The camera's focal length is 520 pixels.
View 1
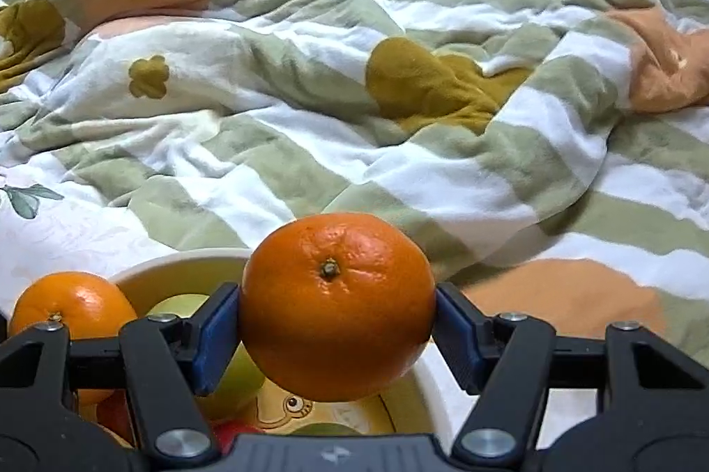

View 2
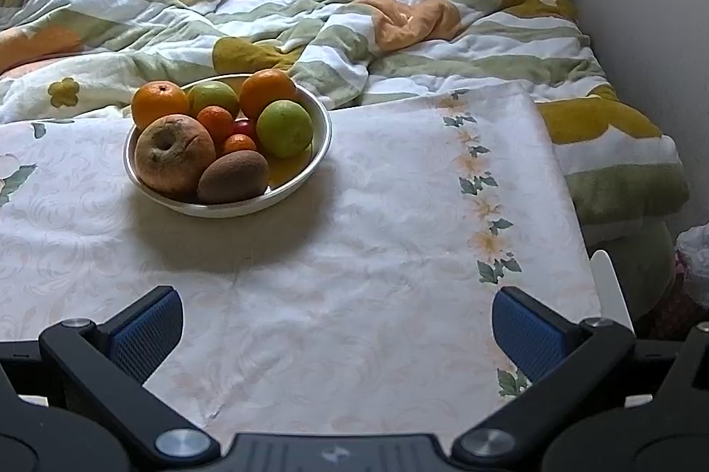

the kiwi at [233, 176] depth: 417 mm
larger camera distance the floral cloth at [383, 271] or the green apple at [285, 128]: the green apple
